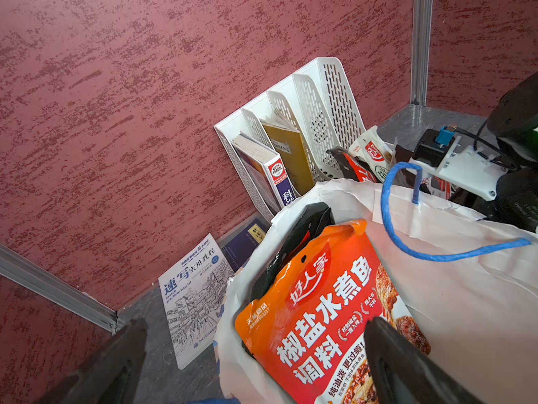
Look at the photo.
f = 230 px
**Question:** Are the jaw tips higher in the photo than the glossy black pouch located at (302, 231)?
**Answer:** no

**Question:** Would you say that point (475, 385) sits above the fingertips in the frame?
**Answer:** no

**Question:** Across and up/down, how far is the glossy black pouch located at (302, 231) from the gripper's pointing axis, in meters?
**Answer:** right by 0.055 m, down by 0.063 m

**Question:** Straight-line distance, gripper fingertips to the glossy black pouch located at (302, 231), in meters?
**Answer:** around 0.181 m

